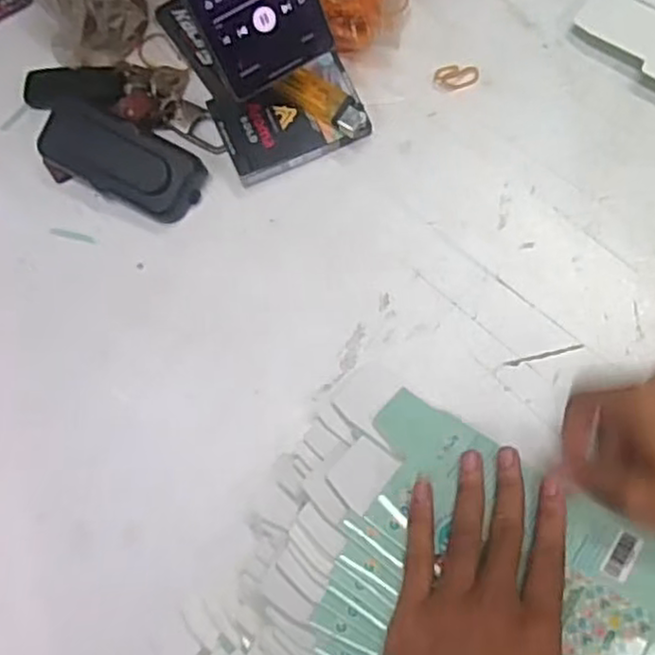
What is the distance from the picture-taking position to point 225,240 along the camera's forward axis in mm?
487

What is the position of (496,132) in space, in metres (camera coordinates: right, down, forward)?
(0.120, -0.138, 0.485)

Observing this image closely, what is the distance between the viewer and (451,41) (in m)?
0.51

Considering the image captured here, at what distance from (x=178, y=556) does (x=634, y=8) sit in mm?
492

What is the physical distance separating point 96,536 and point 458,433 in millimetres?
228

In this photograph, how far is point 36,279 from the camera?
49.8cm

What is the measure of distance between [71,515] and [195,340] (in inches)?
5.09

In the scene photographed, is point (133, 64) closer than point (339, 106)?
No

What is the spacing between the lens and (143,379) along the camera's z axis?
18.67 inches

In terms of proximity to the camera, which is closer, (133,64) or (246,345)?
(246,345)

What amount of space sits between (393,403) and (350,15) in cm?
26.5

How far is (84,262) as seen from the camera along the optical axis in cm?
49.4

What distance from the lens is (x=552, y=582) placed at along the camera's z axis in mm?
356

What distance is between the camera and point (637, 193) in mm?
461

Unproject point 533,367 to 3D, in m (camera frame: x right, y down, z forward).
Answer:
(0.132, 0.025, 0.441)

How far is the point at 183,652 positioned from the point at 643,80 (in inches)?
18.65

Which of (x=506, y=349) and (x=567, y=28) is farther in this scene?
(x=567, y=28)

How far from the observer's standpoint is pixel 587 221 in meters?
0.46

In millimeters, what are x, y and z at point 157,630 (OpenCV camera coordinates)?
(-95, 172, 423)

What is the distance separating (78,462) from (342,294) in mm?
197

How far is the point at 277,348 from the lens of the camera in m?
0.46
